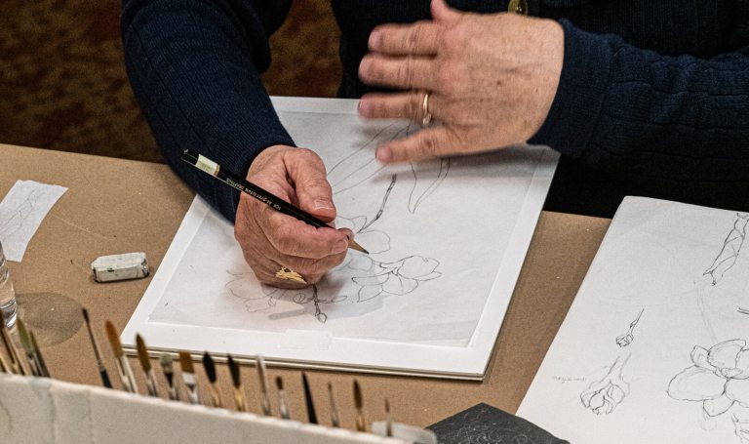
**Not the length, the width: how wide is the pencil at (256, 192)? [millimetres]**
Looks like 8 mm.

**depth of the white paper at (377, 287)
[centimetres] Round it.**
About 119 cm from the camera.

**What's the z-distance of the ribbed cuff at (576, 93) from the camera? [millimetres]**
Looks like 1270 mm.

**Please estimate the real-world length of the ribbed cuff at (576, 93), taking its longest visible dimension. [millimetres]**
Maybe 103 mm.

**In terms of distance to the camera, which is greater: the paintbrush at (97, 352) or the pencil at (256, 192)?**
The pencil sits farther back.

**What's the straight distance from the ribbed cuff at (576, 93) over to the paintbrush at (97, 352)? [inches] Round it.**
Around 20 in, point to point.

